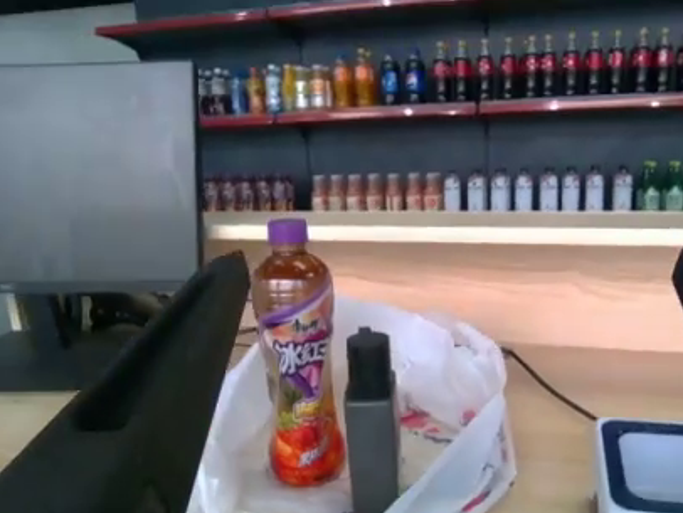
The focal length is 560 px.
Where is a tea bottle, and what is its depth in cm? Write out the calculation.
Position in the image: (298, 382)
Opposite edges: (287, 218), (306, 487)
Span in pixels = sqrt((306 - 287)^2 + (487 - 218)^2) = 270 px
Actual span: about 21.2 cm
Depth = focal length * actual span / span in pixels = 560 * 21.2 / 270 = 44.0 cm
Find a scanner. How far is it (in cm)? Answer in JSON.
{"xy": [673, 483], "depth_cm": 33.9}
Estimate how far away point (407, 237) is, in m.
0.63
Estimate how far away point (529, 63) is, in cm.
167.8
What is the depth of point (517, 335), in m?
0.74
